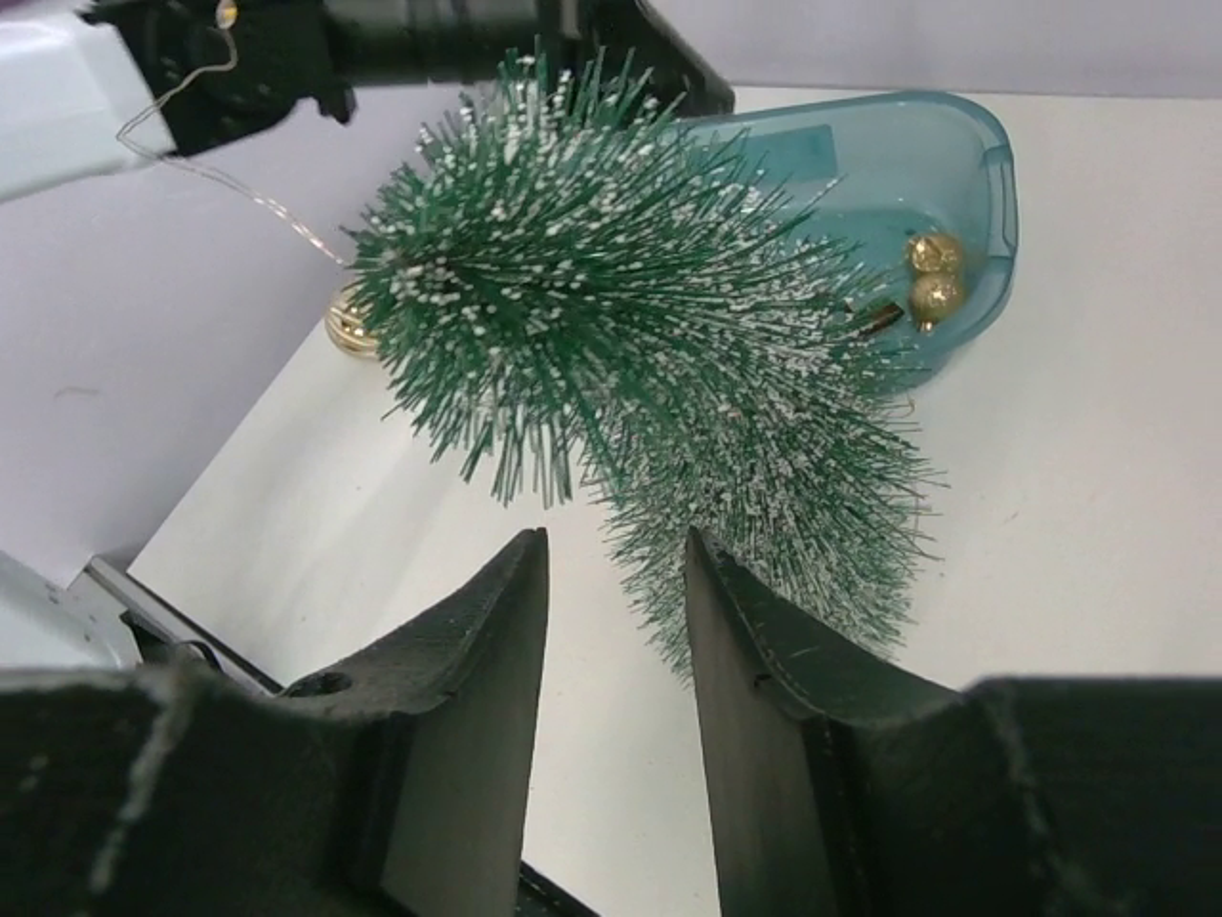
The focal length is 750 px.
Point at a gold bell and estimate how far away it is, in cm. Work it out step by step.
Pixel: (346, 329)
Edges: (332, 301), (363, 358)
Apparent size = sqrt((363 - 332)^2 + (358 - 301)^2) = 65 px
True size: about 6.0 cm
Distance from the camera = focal length * true size / apparent size = 750 * 6.0 / 65 = 69.2 cm
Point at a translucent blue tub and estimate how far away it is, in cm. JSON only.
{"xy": [923, 161], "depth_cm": 56.7}
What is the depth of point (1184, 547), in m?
0.412
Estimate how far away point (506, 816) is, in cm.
9.7
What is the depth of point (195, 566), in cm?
67.1
